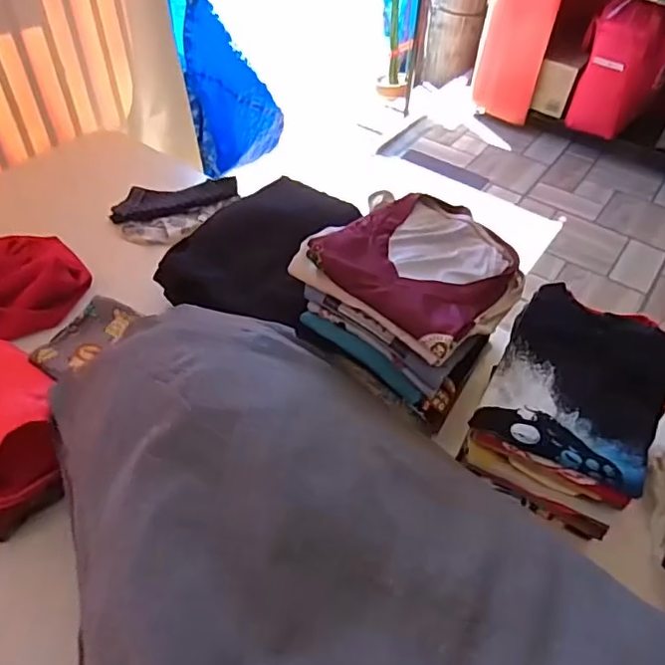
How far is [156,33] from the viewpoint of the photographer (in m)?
1.271

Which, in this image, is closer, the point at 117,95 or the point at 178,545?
the point at 178,545

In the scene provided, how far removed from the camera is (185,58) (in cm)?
141.1

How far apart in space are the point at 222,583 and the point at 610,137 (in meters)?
2.647

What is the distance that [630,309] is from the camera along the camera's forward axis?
2007 millimetres

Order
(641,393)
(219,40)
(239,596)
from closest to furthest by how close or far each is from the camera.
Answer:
(239,596) < (641,393) < (219,40)

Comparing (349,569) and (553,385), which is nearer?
(349,569)

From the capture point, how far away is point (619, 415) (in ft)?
1.985

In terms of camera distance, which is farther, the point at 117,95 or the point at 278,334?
the point at 117,95

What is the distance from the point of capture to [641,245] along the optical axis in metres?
2.188

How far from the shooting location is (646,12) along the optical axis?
7.505ft

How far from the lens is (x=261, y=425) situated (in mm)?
541

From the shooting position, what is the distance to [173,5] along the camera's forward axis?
1314mm

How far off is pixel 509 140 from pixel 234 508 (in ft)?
8.471

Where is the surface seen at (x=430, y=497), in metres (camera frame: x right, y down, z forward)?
(0.092, 0.154, 0.528)

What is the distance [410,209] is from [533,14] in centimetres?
221.8

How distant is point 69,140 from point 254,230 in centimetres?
63.2

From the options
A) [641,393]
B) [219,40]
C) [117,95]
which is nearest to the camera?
[641,393]

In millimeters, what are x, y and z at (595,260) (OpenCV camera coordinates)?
(979, -268, 2098)

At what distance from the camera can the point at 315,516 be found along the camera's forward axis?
19.16 inches

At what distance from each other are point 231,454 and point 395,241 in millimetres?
326

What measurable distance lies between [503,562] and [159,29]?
1300 millimetres

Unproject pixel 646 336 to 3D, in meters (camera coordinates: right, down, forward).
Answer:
(0.362, 0.005, 0.650)
